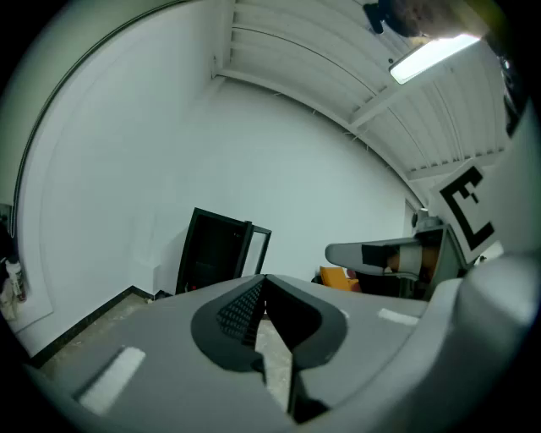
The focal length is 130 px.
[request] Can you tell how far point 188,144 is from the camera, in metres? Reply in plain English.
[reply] The camera is separated from point 188,144 by 1.07 m.
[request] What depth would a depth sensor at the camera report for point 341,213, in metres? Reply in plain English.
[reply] From the lens, point 341,213 is about 1.49 m away.
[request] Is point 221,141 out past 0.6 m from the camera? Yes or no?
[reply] Yes.
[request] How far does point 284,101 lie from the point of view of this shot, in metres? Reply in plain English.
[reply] The depth of point 284,101 is 1.39 m.
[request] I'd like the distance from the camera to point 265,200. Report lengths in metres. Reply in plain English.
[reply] Measured from the camera, point 265,200 is 1.27 m away.
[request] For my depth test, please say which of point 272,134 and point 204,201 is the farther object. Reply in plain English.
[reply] Of point 272,134 and point 204,201, the one with the larger depth is point 272,134.
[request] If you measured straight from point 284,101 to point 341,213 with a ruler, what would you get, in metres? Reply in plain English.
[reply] Measured in 3D, the distance from point 284,101 to point 341,213 is 1.69 m.
